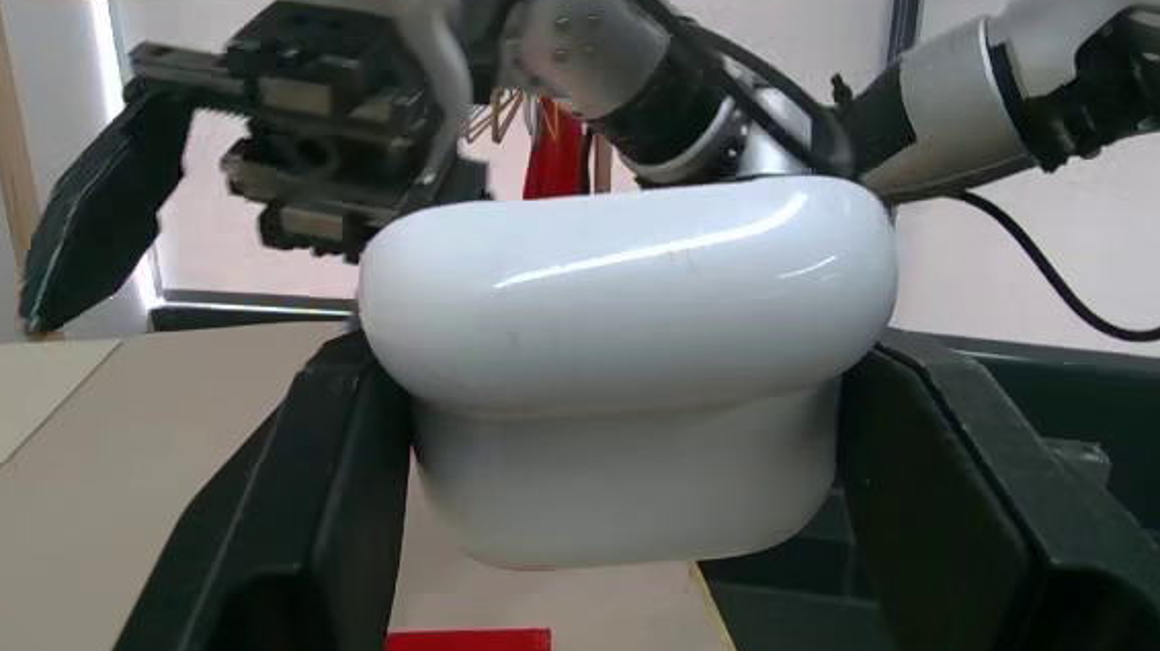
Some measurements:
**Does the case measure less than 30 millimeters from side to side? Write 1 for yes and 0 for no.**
0

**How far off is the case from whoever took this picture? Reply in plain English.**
Approximately 75 millimeters.

